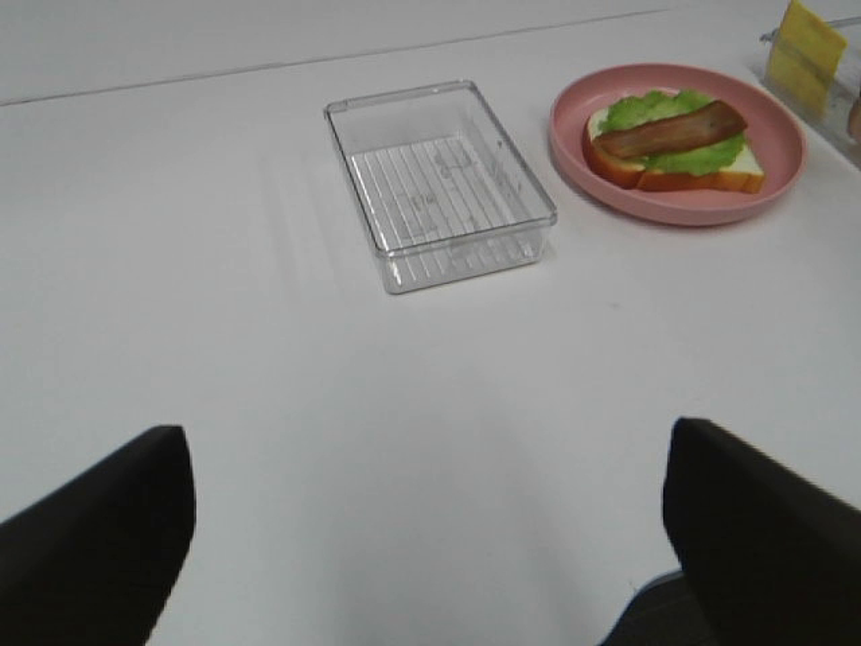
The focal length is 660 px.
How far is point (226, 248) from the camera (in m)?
0.510
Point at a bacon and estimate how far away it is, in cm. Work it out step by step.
Location: (697, 128)
Edges: (609, 153), (739, 114)
Size in pixels = √((739 - 609)² + (153 - 114)²) = 136 px
True size ≈ 11.8 cm
Depth = focal length × true size / size in pixels = 660 × 11.8 / 136 = 57.3 cm
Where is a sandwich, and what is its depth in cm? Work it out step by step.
Location: (659, 140)
Edges: (583, 137), (747, 142)
Size in pixels = √((747 - 583)² + (142 - 137)²) = 164 px
True size ≈ 13.3 cm
Depth = focal length × true size / size in pixels = 660 × 13.3 / 164 = 53.5 cm
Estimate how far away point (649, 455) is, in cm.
39.4
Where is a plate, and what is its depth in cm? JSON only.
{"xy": [775, 137], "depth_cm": 57.2}
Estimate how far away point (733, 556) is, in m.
0.099
